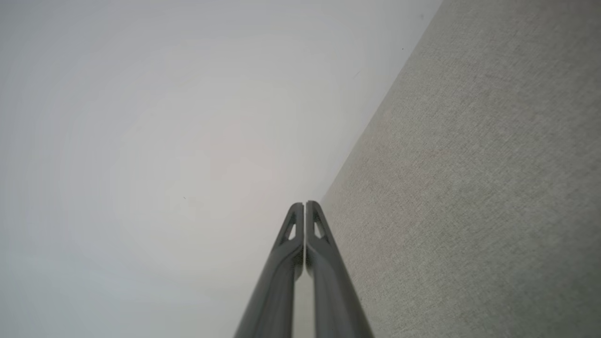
Question: What's the distance from my viewpoint to pixel 465,135?
Answer: 18.8 centimeters

Question: Is the gap between the camera and pixel 374,237 smaller than 12 centimeters? True or false?
Answer: false

Question: Is pixel 529,244 less than 20 centimeters away from where the picture was taken? True or false?
Answer: true

Question: What distance separates pixel 405,42 from the camera?
Answer: 36.8 centimeters

Question: How much is the distance from pixel 374,237 to pixel 529,244?
Answer: 14.4 centimeters

